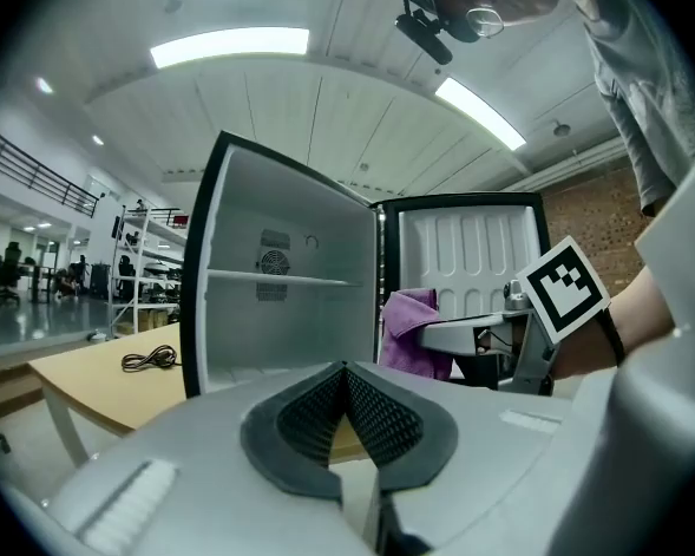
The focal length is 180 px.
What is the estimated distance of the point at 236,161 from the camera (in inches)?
9.33

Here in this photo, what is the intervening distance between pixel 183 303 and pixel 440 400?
0.273 m

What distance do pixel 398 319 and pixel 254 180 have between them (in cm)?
35.6

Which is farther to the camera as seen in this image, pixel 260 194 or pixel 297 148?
pixel 297 148

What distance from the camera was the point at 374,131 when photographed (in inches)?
69.04

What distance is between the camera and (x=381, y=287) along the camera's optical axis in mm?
436

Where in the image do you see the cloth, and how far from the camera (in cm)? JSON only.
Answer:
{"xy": [410, 329], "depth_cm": 19.4}

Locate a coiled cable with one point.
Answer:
(146, 360)

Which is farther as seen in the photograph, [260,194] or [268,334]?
[268,334]

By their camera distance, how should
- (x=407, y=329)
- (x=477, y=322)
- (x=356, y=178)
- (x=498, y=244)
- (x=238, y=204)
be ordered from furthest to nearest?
(x=356, y=178)
(x=238, y=204)
(x=498, y=244)
(x=407, y=329)
(x=477, y=322)

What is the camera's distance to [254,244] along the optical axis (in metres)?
0.437

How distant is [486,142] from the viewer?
1570 mm

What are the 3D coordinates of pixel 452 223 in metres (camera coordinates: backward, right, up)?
(-0.378, 0.249, 0.128)

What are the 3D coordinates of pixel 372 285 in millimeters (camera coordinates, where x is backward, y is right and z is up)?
(-452, 63, -18)

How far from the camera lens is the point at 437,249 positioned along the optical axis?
38.8cm

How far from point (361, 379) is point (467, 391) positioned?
5.3cm

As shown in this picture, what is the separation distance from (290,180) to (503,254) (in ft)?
1.575

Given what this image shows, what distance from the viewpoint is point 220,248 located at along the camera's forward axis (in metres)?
0.374

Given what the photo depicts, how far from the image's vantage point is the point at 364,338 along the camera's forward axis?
1.503 feet
